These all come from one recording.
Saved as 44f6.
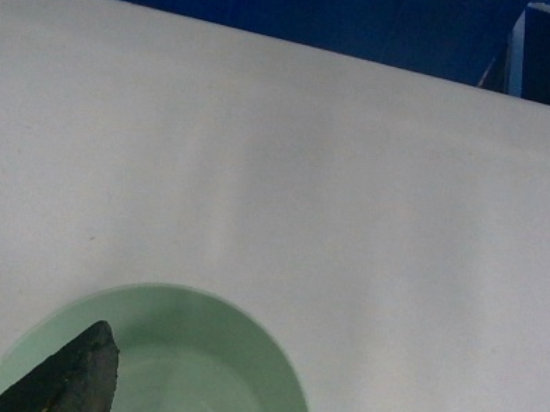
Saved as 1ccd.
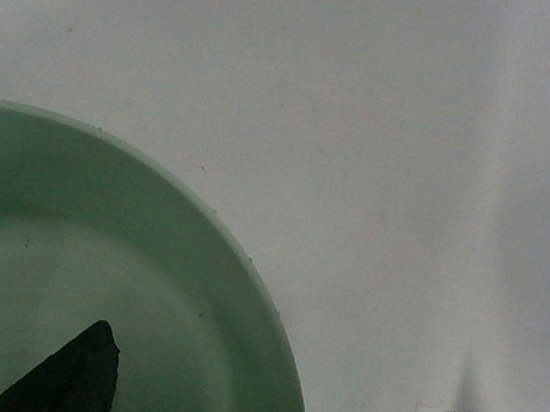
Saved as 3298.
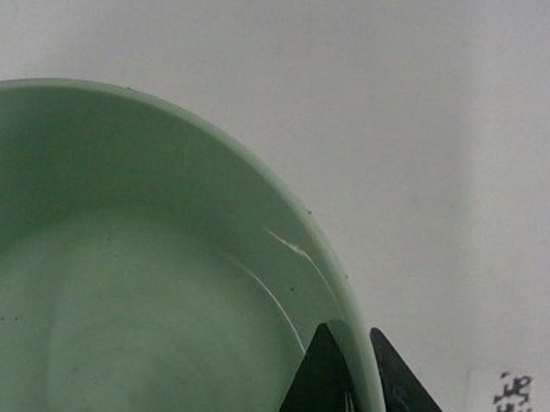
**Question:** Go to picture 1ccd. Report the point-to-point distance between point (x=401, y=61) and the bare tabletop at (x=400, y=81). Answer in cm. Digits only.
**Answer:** 0.6

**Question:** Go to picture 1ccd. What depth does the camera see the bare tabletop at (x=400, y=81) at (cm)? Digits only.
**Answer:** 15.8

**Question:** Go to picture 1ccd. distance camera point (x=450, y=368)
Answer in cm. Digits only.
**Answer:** 13.6

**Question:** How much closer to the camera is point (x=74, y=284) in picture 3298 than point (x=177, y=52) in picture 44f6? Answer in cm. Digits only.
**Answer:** 22.9

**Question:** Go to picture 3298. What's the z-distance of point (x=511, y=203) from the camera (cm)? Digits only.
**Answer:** 16.1

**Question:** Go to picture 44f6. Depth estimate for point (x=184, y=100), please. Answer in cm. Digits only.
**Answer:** 33.4

